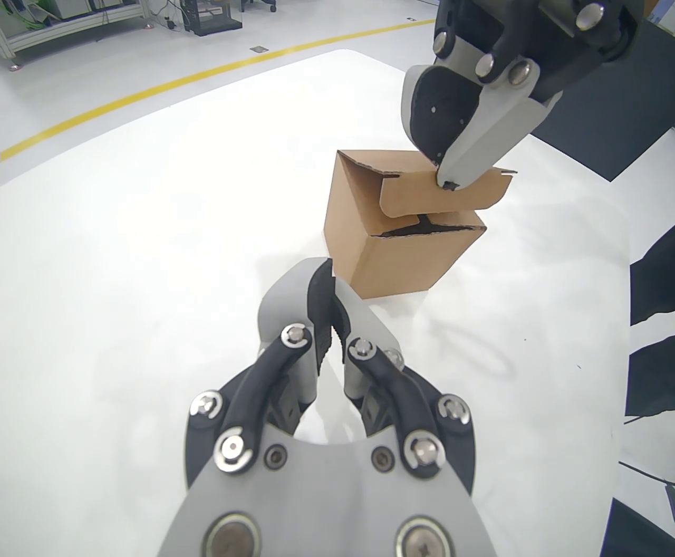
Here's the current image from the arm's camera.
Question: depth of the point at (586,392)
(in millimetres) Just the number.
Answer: 197

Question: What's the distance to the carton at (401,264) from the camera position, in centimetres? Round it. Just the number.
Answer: 18

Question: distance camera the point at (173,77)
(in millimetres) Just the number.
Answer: 1576

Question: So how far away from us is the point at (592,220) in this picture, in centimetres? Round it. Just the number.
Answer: 32

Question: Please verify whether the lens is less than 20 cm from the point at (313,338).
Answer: yep

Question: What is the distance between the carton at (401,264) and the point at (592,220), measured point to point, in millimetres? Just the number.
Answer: 347

